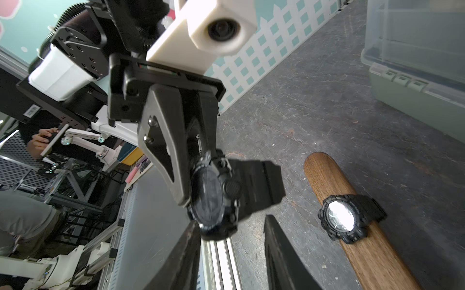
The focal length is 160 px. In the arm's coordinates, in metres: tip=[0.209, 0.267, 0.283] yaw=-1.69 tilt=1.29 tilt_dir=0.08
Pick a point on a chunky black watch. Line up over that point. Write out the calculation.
Chunky black watch: at (347, 213)
Spot straight below the gripper: (229, 233)
Offset right in the picture ≈ 0.066 m
Offset up in the picture ≈ 0.053 m
Picture right, in the arm's axes = (cos(yaw), sin(yaw)) = (cos(-1.69), sin(-1.69)) = (-0.119, -0.993)
Picture up, in the arm's axes = (-sin(yaw), cos(yaw)) = (0.993, -0.119)
Move = offset right · picture right + offset up · picture up = 0.066 · (-0.119, -0.993) + 0.053 · (0.993, -0.119) = (0.045, -0.072) m
Target = tip + move = (0.209, 0.267) + (0.045, -0.072) = (0.254, 0.195) m
Length of the move = √(0.045² + (-0.072)²) = 0.085 m
Already lined up (within 0.02 m)? 0.085 ≥ 0.02, so no
